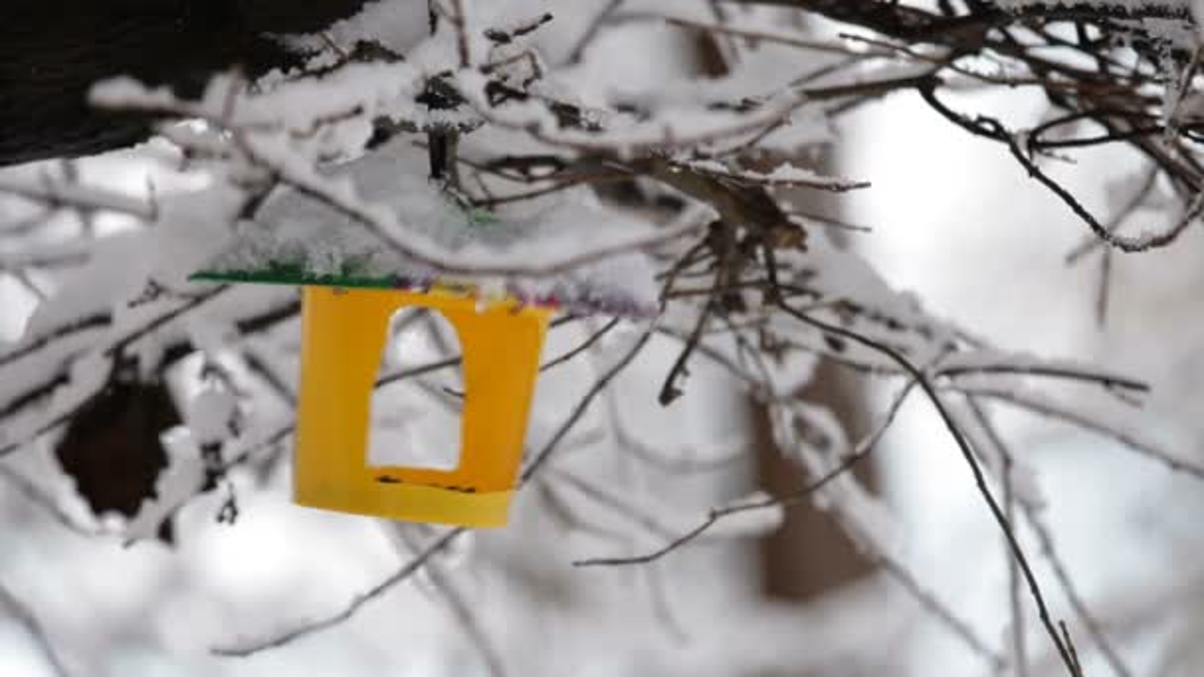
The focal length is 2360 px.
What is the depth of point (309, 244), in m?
1.255
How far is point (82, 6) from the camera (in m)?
1.177
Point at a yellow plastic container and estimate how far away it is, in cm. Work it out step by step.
Location: (351, 396)
Edge pixels: (298, 416), (531, 396)
Span in pixels = sqrt((531 - 298)^2 + (416 - 396)^2) = 234 px
True span ≈ 14.0 cm
Distance = focal length * true span / span in pixels = 2360 * 14.0 / 234 = 141.2 cm
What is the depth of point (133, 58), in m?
1.204
